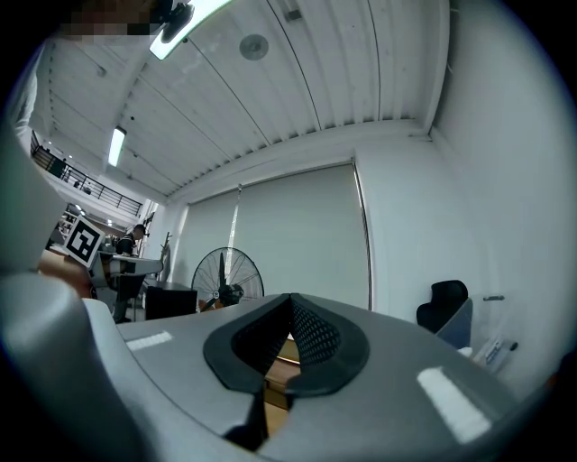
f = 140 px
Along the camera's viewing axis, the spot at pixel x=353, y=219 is 4.1 ft out.
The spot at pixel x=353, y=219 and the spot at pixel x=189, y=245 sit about 8.7 ft from each other.
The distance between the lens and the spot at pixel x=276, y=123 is 4.7 ft.
